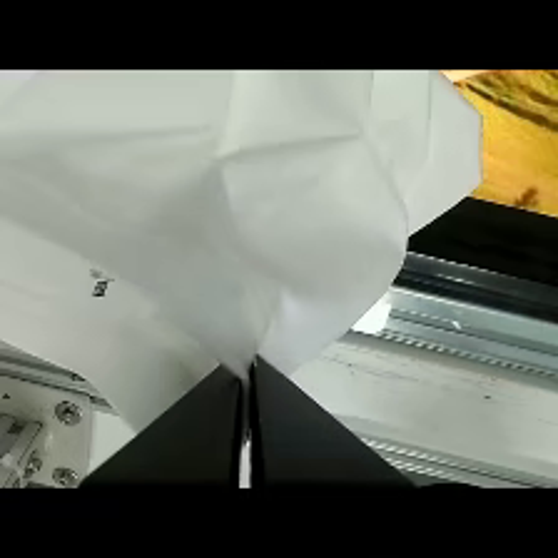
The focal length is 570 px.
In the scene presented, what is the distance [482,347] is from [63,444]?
12.65 inches

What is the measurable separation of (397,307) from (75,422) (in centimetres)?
25.8

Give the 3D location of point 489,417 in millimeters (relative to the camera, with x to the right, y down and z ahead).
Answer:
(169, 74, 392)

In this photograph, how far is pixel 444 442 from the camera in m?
0.41

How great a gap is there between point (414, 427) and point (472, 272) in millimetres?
125

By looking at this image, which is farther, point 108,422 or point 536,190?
point 108,422

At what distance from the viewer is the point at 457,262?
33.8 centimetres

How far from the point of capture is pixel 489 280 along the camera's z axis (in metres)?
0.34

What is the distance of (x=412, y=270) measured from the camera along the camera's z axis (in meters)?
0.35

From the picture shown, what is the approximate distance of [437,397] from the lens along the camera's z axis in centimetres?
39.1

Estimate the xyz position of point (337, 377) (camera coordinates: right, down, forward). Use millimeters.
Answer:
(65, 47, 394)

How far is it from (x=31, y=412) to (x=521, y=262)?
0.36 meters

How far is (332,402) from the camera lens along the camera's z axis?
404mm

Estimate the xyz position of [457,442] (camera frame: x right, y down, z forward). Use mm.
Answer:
(152, 95, 406)

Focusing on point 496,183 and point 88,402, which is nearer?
point 496,183

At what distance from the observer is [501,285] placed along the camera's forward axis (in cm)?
34.1

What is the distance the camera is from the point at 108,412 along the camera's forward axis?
0.44m

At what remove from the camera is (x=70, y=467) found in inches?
18.45

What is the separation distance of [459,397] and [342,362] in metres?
0.08

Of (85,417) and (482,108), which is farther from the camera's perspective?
(85,417)

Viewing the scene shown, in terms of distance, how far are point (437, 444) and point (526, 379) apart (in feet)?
0.26
